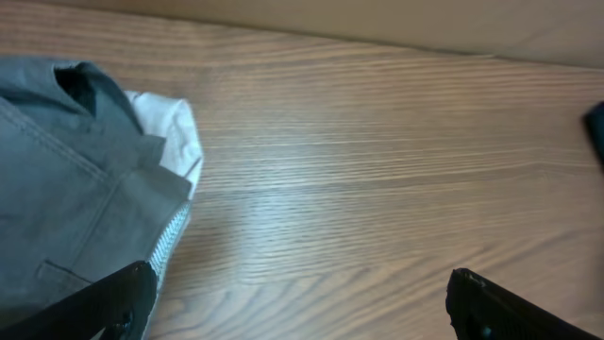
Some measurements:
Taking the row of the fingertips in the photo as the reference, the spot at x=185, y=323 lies below it.
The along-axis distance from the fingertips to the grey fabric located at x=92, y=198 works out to 0.069 metres.
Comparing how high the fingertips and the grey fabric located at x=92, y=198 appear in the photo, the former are lower.
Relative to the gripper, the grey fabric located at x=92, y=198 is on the left.
